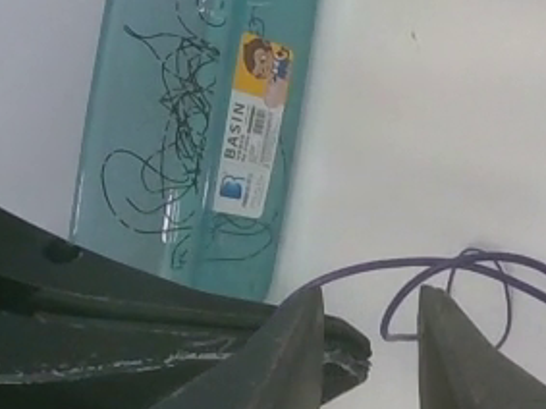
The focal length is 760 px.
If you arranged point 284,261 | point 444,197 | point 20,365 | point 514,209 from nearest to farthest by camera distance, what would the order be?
point 20,365, point 514,209, point 444,197, point 284,261

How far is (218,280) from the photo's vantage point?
55.1 cm

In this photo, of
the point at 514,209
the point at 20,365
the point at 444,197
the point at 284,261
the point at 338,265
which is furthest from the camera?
the point at 284,261

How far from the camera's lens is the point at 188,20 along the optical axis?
0.723 m

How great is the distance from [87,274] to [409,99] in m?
0.326

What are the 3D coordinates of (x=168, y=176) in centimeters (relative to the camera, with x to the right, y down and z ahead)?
(-9.7, -2.6, 73.7)

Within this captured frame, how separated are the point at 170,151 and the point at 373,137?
0.928 ft

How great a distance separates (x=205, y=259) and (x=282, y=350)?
1.422ft

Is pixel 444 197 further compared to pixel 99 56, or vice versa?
pixel 99 56

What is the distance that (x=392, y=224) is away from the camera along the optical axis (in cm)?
47.8

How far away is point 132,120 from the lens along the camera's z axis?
71.7cm

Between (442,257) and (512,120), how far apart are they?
9.0 centimetres

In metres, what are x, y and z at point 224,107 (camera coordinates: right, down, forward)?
(-0.031, -0.066, 0.522)

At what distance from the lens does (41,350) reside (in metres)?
0.179

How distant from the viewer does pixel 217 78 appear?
1.723 ft

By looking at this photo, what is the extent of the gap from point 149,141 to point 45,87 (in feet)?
0.344

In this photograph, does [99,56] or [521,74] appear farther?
[99,56]

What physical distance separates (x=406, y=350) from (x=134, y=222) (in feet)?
1.164

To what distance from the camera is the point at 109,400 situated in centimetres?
18.1

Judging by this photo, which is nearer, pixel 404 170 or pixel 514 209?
pixel 514 209

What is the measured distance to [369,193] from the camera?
501 millimetres

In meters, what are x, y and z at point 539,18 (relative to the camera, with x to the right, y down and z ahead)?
(0.146, -0.103, 0.400)

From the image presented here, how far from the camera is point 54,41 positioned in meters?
0.722
